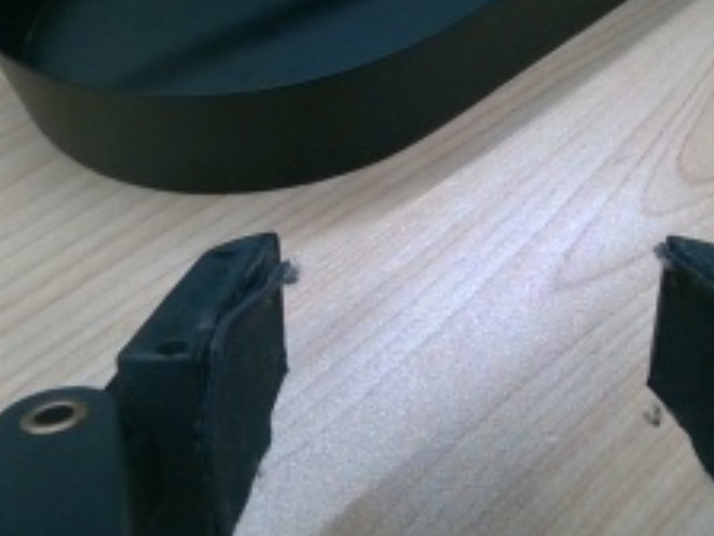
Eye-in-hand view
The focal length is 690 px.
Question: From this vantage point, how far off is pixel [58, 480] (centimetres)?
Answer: 6.2

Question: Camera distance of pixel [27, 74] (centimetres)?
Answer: 15.9

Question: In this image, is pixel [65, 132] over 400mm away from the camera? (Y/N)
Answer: N.

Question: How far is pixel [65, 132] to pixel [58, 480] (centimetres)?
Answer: 12.8

